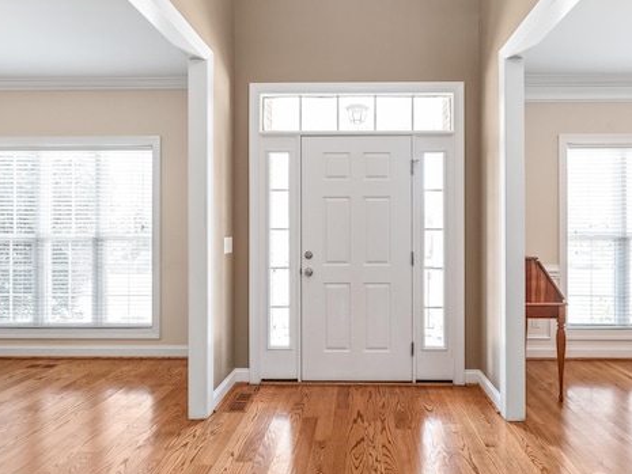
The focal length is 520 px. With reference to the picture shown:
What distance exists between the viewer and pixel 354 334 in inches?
162

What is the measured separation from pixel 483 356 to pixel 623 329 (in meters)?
1.84

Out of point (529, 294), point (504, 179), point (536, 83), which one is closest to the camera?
point (504, 179)

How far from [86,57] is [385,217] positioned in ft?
9.52

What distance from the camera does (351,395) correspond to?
3795 mm

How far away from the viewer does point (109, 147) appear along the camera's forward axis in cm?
519

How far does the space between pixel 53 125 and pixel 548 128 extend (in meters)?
4.75

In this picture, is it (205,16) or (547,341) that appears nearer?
(205,16)

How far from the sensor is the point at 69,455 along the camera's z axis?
2.92 m

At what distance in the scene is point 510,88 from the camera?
328cm

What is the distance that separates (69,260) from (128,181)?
96cm

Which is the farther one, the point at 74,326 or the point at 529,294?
the point at 74,326

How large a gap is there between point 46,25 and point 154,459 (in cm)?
316

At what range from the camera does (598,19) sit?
3577mm

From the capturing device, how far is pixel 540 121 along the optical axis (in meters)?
4.82

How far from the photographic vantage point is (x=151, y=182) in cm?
518

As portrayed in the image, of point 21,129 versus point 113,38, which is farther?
point 21,129

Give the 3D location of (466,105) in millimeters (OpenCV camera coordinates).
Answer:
(1184, -1033, 4005)

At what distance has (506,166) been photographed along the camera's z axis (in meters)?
3.25

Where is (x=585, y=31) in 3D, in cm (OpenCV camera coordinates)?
(202, -154, 378)

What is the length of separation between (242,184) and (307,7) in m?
1.48

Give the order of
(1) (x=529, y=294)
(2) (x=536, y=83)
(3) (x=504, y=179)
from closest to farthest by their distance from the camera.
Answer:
(3) (x=504, y=179) → (1) (x=529, y=294) → (2) (x=536, y=83)

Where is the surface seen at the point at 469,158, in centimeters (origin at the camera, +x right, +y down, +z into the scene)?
(121, -62, 401)
